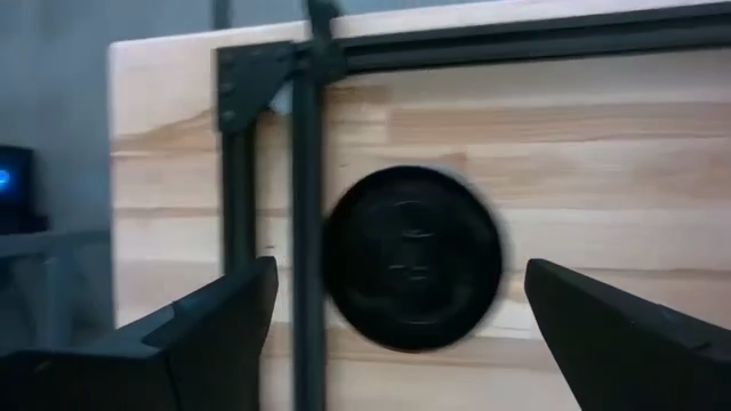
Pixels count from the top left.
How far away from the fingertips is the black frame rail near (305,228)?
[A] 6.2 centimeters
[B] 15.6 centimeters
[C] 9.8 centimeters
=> B
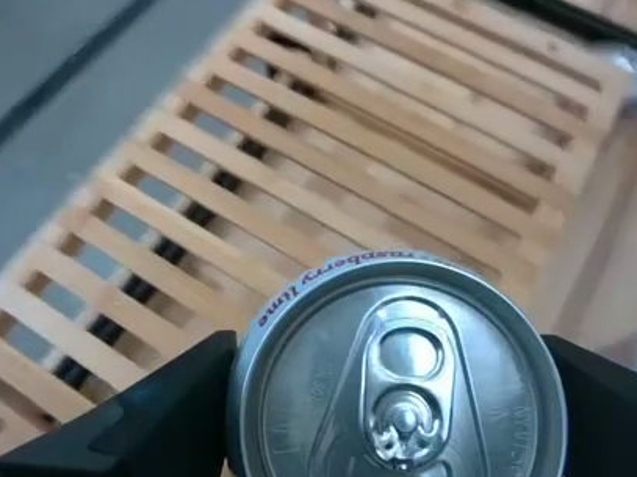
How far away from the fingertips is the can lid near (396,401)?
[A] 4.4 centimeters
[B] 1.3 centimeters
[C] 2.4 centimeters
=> C
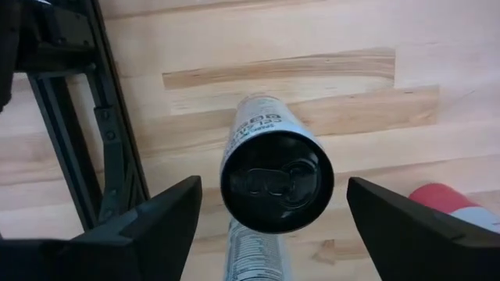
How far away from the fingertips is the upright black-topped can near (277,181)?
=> 0.9 centimeters
